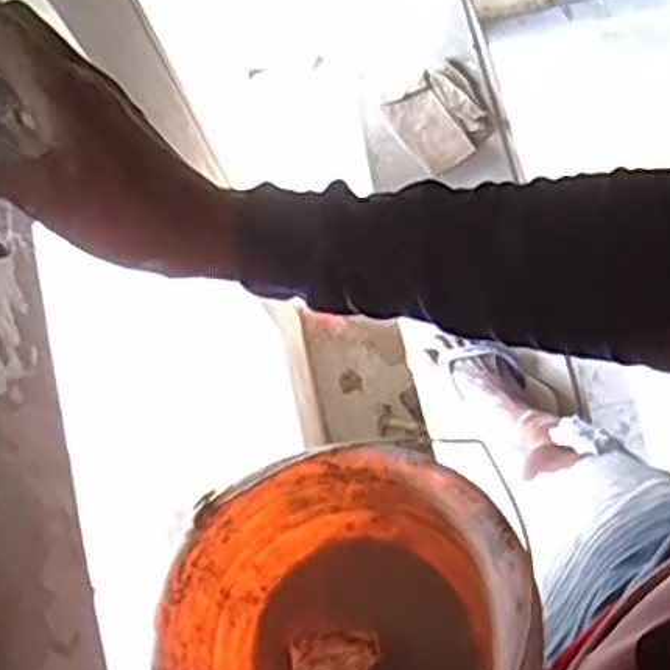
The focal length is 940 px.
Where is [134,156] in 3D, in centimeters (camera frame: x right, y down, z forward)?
(-8.7, -7.8, 42.2)

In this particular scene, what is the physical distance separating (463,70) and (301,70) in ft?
3.448

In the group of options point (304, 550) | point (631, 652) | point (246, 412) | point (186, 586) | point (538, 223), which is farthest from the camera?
point (246, 412)

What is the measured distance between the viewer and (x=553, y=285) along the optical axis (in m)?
0.402

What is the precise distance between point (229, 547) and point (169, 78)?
30.01 inches

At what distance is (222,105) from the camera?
8.769 feet

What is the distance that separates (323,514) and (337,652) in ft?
0.318

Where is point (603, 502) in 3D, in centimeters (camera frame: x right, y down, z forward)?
(20.9, 13.0, 71.2)

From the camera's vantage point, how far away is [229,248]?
431mm

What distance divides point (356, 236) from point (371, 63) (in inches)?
49.57

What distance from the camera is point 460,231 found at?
403 mm

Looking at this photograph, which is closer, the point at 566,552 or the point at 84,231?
the point at 84,231

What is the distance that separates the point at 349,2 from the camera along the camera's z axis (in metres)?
1.612

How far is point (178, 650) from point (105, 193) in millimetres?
319

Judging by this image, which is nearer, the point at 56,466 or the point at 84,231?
the point at 84,231

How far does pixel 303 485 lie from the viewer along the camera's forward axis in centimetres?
65.3

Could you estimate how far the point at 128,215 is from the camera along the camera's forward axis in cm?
42.1

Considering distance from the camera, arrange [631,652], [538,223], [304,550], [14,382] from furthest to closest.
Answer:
[304,550]
[14,382]
[631,652]
[538,223]

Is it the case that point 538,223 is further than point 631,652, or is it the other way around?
point 631,652

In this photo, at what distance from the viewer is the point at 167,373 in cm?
187.5

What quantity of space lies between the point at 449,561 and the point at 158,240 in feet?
1.185

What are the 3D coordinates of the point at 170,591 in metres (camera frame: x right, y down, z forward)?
(-0.105, 0.165, 0.607)

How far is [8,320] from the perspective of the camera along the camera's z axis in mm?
522
